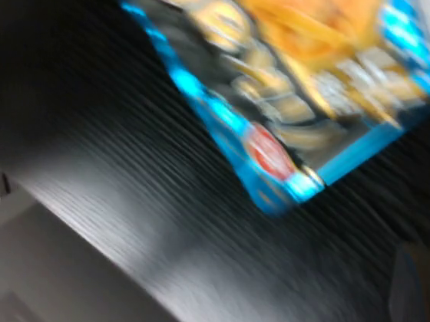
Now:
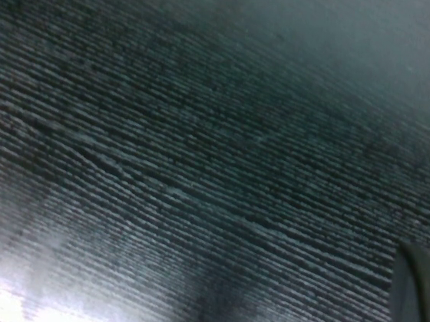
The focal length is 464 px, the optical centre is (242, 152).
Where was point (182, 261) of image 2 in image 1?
out of view
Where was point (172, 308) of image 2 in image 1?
out of view
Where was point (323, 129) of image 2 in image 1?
out of view
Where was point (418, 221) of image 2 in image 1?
out of view
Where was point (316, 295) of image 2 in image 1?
on the gripper
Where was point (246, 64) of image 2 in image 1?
out of view
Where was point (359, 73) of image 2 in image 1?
out of view
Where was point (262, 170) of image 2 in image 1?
out of view
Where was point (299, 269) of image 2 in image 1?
out of view
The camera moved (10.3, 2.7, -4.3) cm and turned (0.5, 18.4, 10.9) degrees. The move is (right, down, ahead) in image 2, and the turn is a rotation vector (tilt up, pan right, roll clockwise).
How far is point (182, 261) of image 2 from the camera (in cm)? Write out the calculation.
Match in image 1: out of view, so can't triangulate
Depth ≈ 33.5 cm
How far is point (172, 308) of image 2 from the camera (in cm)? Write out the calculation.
Match in image 1: out of view, so can't triangulate
Depth ≈ 33.4 cm
